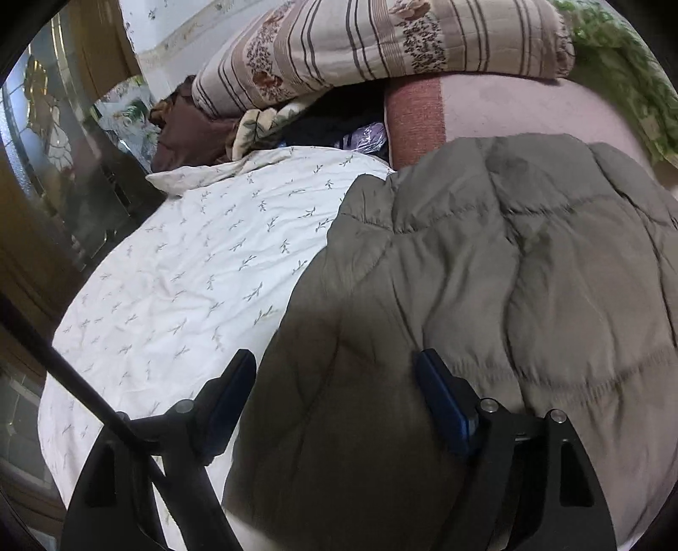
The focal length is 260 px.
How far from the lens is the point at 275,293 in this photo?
0.263 meters

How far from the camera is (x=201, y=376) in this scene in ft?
0.692

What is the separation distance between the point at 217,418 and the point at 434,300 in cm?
10.9

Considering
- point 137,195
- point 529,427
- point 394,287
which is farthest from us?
point 137,195

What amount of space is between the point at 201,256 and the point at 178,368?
18.2 centimetres

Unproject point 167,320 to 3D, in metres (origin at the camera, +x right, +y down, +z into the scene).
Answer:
(-0.210, 0.045, 0.271)

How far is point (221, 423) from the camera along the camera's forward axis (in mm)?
72

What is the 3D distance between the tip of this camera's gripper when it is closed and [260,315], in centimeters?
13.8

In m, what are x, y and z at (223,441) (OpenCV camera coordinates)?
(-0.038, 0.053, 0.070)

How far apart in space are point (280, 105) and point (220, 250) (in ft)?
1.084

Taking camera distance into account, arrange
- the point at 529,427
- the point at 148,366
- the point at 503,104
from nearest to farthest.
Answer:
the point at 529,427, the point at 148,366, the point at 503,104

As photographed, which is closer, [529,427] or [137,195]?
[529,427]

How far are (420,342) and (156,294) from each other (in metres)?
0.358

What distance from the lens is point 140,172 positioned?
65.0cm

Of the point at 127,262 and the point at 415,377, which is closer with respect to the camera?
the point at 415,377

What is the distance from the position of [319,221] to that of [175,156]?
1.418 ft

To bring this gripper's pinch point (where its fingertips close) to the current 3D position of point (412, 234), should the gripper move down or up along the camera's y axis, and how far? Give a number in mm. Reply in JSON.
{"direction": "up", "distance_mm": 65}

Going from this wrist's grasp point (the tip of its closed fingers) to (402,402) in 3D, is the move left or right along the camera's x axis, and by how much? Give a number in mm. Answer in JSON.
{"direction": "right", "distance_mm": 28}

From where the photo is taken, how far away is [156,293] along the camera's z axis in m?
0.312

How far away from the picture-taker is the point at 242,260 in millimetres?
314

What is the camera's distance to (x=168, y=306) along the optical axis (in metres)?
0.289

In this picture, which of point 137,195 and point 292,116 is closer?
point 292,116

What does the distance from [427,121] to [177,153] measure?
0.524 metres

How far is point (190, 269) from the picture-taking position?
1.088 feet

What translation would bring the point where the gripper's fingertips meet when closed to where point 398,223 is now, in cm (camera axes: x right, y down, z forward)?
(4.1, -7.5, 3.8)

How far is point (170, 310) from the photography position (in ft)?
0.925

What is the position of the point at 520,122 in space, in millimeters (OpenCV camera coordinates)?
(281, -248, 269)
